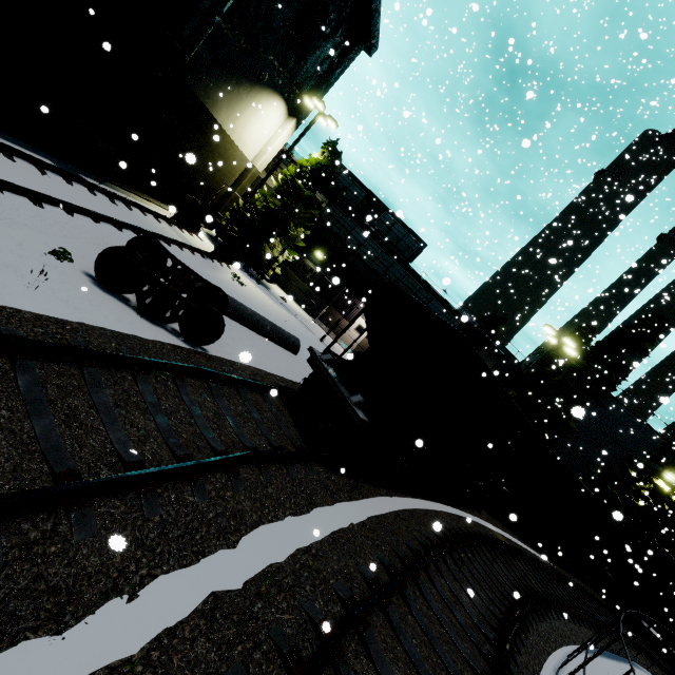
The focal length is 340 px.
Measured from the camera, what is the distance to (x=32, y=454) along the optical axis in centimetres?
341

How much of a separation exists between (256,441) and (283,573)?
2439mm

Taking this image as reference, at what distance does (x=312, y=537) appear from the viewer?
5.78m

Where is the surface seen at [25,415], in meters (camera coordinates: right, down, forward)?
(-3.39, 0.84, 3.68)

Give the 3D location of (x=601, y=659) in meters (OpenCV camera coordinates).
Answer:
(10.56, 12.87, 13.48)

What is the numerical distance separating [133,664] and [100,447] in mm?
2180

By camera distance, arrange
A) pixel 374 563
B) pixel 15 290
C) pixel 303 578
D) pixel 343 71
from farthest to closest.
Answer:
1. pixel 343 71
2. pixel 374 563
3. pixel 15 290
4. pixel 303 578

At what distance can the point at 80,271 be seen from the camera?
22.8 ft

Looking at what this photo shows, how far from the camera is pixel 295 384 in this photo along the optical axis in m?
11.1

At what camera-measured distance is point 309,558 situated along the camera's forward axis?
17.3ft

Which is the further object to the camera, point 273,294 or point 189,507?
point 273,294

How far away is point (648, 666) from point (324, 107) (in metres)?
32.7

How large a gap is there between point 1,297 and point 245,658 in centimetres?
564

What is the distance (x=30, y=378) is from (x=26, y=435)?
84 cm

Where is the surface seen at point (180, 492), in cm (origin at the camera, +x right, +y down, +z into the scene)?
(-202, 199, 435)

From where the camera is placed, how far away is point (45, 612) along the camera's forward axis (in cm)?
265

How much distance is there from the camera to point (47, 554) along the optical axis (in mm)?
2887

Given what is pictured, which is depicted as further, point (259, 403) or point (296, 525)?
point (259, 403)

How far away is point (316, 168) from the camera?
2025 centimetres

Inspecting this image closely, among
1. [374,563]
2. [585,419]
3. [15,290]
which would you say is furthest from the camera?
[585,419]

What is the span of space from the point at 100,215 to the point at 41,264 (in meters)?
3.96

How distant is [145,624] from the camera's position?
10.1 feet

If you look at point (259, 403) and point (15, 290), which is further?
point (259, 403)
